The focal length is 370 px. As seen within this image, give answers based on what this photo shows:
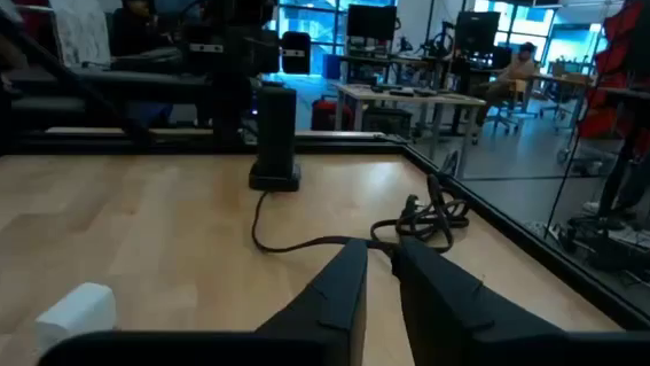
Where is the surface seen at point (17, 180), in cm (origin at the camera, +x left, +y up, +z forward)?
(43.5, 0.3, 54.3)

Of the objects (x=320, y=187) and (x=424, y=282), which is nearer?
(x=424, y=282)

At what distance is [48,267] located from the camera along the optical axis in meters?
0.37

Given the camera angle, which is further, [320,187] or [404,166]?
[404,166]

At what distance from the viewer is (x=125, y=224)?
17.88 inches

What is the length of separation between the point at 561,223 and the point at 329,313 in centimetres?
314.8

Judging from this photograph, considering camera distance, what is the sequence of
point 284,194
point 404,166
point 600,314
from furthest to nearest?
1. point 404,166
2. point 284,194
3. point 600,314

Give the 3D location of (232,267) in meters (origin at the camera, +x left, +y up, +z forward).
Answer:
(0.096, -0.088, 0.389)

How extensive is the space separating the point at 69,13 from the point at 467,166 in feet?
11.08

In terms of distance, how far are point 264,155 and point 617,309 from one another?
0.47 meters

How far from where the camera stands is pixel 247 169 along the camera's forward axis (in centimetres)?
65.9

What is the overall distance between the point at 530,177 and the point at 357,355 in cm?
407.8

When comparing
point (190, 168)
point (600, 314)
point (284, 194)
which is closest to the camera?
point (600, 314)

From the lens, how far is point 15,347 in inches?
11.03

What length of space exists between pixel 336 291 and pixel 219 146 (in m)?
0.69

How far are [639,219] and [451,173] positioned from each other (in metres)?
2.54

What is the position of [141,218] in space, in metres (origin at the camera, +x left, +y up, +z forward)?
(0.228, -0.044, 0.472)

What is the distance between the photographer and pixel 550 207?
116.62 inches

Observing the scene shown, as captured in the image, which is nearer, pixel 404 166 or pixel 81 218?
pixel 81 218

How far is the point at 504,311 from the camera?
6.1 cm

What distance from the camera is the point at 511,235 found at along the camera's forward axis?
1.614 feet

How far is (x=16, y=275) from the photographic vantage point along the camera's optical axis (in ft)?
1.16

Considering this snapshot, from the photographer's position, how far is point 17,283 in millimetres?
344
